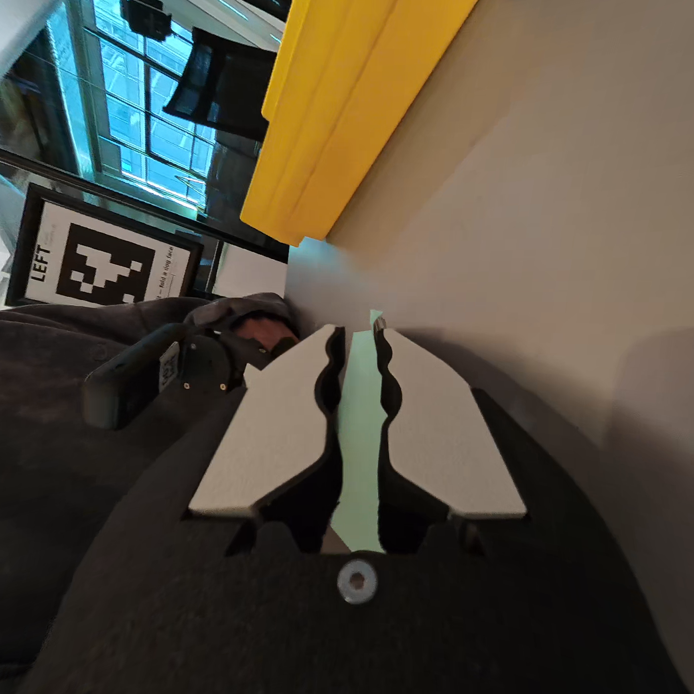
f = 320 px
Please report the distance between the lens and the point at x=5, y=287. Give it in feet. 10.3 feet
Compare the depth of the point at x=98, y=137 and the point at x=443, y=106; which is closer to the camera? the point at x=443, y=106
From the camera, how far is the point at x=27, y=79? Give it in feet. 11.6 feet
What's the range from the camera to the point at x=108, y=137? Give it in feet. 15.7 feet
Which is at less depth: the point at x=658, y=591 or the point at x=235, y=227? the point at x=658, y=591
